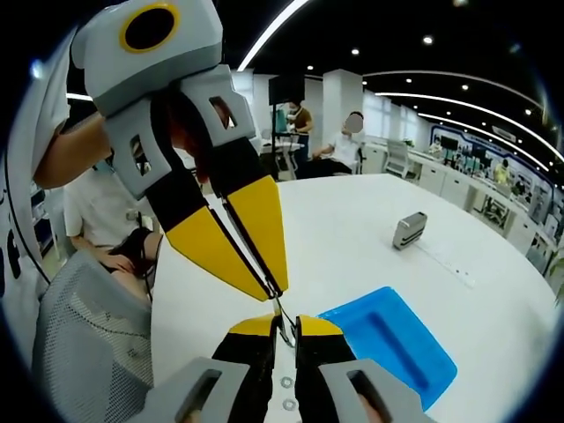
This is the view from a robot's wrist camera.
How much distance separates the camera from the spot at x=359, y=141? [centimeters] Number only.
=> 204.9
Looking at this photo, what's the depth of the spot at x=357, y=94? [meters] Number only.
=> 2.865
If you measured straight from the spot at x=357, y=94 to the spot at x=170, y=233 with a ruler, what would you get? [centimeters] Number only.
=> 409.0
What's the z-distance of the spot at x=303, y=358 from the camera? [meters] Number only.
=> 0.063
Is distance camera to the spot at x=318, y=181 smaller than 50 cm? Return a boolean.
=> false
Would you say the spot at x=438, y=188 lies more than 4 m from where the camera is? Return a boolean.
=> false
